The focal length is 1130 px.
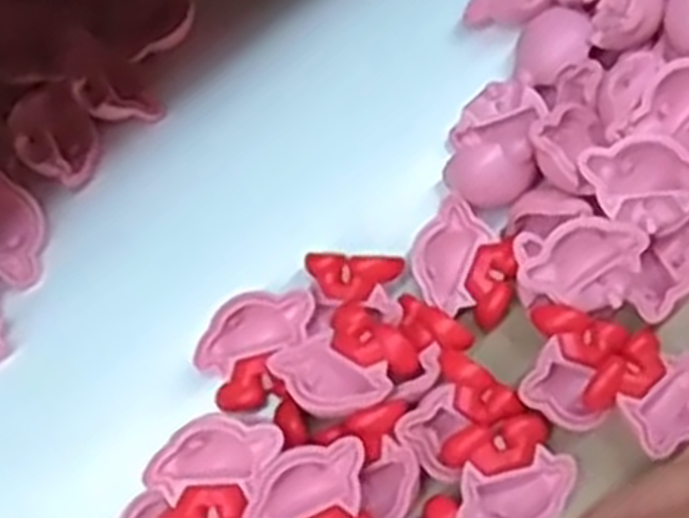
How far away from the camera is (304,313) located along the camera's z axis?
35.3 centimetres

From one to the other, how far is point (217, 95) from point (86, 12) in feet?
0.17

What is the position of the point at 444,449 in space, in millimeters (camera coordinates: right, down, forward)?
(30, 56, 335)

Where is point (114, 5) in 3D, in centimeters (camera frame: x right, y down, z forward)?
(-7.9, -8.8, 39.7)

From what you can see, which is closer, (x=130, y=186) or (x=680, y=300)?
(x=680, y=300)

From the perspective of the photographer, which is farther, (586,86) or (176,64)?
(176,64)

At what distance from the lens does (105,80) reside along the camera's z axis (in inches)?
15.17

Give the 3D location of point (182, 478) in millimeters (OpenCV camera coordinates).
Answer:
(-46, 62, 332)

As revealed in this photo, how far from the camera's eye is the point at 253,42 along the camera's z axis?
397 mm

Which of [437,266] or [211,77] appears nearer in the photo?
[437,266]

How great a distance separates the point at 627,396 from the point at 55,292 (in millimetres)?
184

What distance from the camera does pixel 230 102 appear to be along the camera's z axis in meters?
0.39

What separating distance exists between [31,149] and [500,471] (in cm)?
18.1

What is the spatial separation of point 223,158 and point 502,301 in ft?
0.35

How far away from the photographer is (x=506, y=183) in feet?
1.15

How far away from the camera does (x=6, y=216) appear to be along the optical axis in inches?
14.67

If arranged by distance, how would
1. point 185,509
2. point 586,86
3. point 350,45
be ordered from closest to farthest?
point 185,509 < point 586,86 < point 350,45

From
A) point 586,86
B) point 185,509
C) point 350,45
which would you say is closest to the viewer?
point 185,509

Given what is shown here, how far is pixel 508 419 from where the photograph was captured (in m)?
0.33

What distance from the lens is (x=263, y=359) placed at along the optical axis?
34.7 centimetres

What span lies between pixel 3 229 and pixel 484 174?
154mm

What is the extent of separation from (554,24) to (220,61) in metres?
0.12

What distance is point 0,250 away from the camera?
37.2 centimetres
